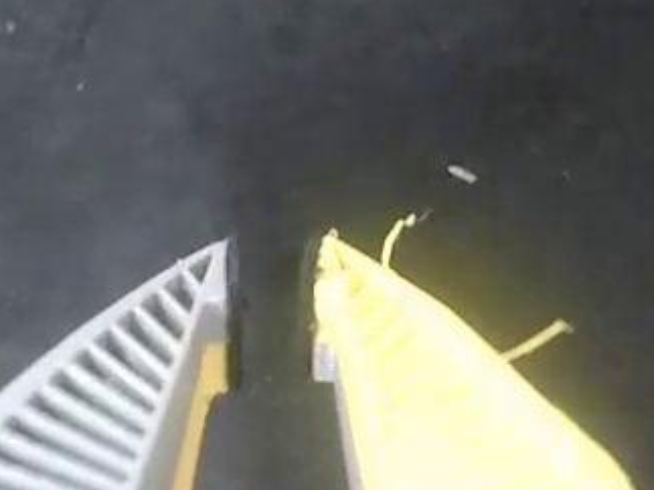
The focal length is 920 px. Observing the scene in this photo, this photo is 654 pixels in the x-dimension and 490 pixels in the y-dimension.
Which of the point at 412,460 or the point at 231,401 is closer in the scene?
the point at 412,460

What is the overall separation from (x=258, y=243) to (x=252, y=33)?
2.9cm

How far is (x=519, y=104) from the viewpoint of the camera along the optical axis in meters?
0.125

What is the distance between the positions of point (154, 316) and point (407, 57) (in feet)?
0.158

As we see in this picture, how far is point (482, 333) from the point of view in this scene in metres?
0.132

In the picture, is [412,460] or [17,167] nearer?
[412,460]

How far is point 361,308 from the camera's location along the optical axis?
11.2cm

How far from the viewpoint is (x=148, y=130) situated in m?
0.127

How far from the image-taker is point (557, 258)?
0.129 metres

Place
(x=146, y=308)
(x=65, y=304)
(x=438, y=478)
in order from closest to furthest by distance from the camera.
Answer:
(x=438, y=478)
(x=146, y=308)
(x=65, y=304)

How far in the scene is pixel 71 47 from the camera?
12.4 centimetres

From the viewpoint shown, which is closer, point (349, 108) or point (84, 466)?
point (84, 466)

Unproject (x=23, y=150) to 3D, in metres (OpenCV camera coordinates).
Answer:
(-0.042, -0.013, 0.128)

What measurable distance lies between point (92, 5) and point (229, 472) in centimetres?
6.9

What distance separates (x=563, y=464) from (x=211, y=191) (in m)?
0.062

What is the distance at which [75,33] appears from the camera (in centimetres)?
12.4

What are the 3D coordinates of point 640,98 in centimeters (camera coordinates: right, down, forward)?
(4.3, -2.0, 12.5)

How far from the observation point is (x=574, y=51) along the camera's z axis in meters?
0.124

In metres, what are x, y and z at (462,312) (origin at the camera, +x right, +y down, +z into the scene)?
(0.019, 0.009, 0.131)

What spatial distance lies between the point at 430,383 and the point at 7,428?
43 millimetres

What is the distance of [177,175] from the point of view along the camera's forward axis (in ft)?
0.420

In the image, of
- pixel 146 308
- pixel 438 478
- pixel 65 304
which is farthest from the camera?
pixel 65 304
